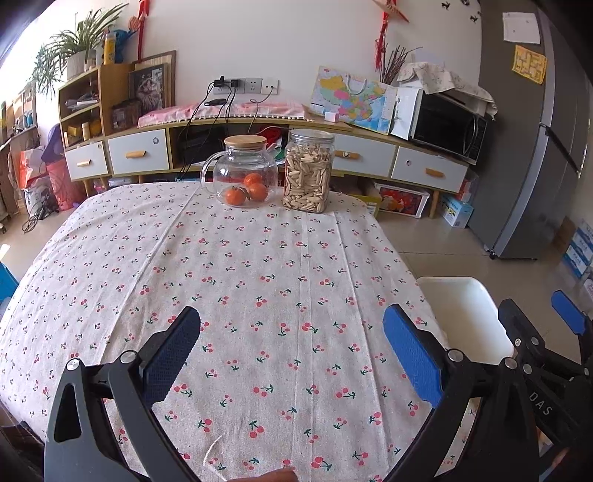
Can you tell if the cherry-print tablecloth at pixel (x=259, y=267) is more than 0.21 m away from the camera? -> yes
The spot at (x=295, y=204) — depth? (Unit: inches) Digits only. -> 17.4
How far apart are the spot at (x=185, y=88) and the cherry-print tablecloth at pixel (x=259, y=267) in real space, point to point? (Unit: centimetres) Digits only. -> 117.0
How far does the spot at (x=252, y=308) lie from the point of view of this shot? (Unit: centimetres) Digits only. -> 26.1
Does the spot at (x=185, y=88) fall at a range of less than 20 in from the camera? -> no
